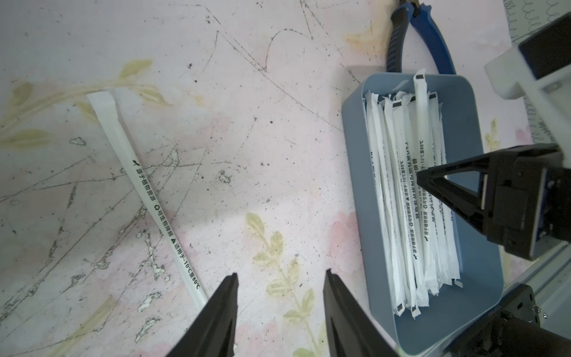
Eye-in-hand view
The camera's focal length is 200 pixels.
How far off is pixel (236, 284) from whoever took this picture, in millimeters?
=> Looks like 92 mm.
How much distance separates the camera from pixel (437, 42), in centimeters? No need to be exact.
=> About 28 cm.
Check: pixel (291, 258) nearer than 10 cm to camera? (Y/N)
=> N
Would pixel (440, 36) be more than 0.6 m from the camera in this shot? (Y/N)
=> N
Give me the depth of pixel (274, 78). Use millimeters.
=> Somewhere near 211 mm.
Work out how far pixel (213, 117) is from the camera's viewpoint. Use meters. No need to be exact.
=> Its depth is about 0.19 m.
